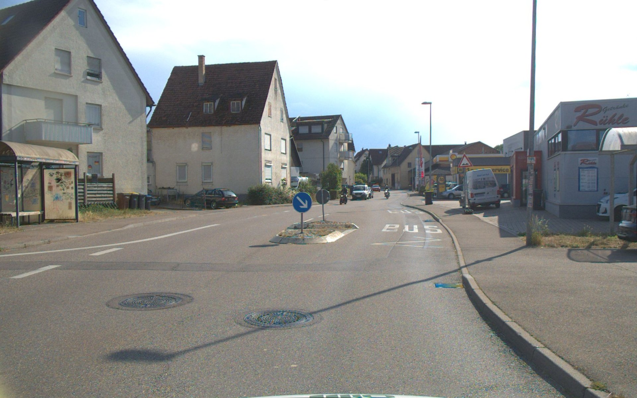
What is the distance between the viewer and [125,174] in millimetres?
33181

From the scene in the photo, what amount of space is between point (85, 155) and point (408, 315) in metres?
28.4

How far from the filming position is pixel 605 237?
600 inches

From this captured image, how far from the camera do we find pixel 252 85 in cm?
4932

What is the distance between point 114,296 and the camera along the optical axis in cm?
794

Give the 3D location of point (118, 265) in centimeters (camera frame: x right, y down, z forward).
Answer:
(-416, 135, 1087)

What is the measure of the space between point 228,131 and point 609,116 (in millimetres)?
31925

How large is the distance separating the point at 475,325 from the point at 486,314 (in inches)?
24.6

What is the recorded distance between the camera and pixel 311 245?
582 inches

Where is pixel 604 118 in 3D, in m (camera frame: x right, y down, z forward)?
(11.69, -3.04, 22.26)

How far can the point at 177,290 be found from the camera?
8.37m

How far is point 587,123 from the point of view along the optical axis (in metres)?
22.4

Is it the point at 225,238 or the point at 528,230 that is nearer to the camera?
the point at 225,238

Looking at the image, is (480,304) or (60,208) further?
(60,208)

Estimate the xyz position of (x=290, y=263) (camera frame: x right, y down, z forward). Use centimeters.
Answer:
(-71, 138, 1138)

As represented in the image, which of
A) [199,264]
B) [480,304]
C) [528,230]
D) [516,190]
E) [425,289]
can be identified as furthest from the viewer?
[516,190]

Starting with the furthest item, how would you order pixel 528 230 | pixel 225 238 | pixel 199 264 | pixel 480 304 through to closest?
pixel 528 230, pixel 225 238, pixel 199 264, pixel 480 304

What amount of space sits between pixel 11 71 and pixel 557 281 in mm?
27728

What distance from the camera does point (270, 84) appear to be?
48968 mm

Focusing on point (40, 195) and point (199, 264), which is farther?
point (40, 195)

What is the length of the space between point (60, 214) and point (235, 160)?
86.8 ft

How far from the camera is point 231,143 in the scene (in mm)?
46762

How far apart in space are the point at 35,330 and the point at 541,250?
11.2 metres
